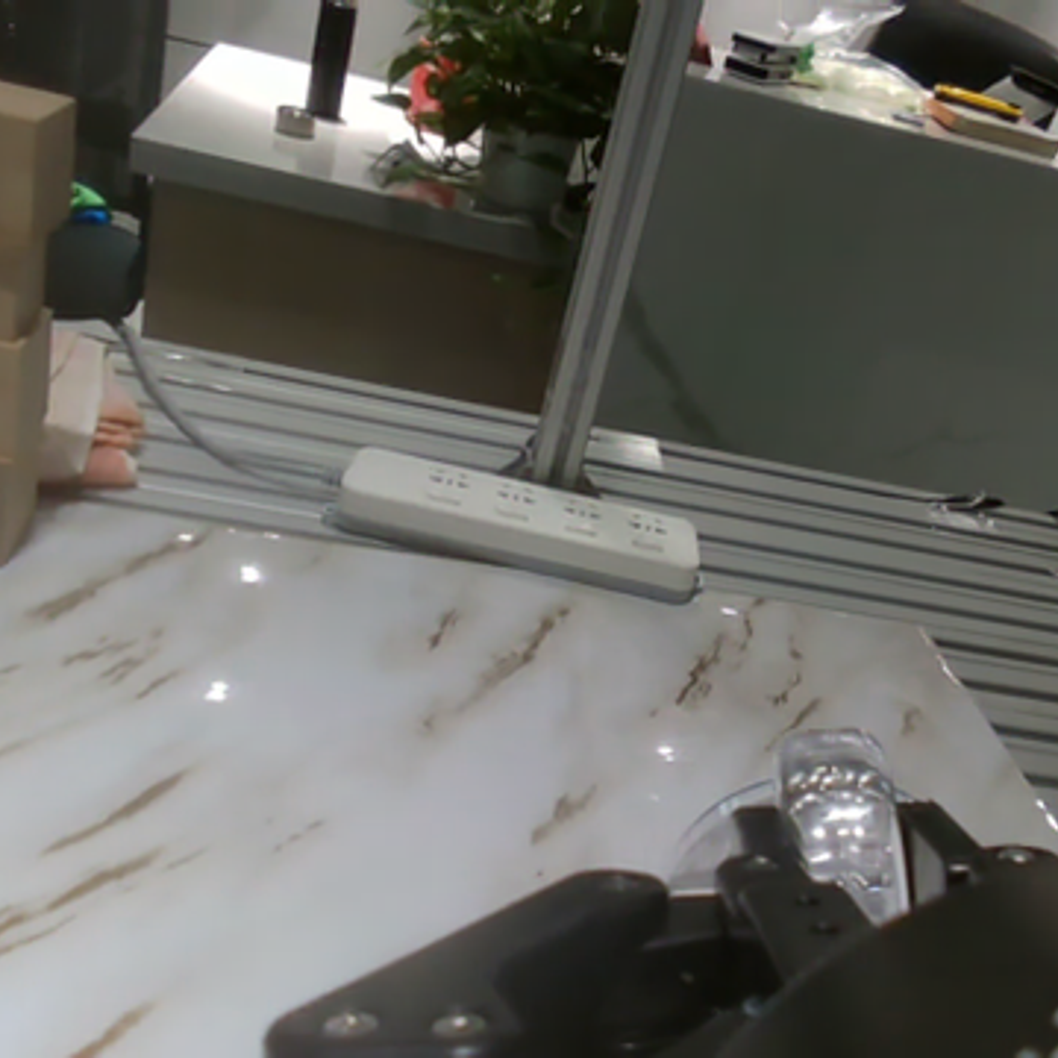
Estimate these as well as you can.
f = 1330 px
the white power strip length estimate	9 inches
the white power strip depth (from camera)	31 inches
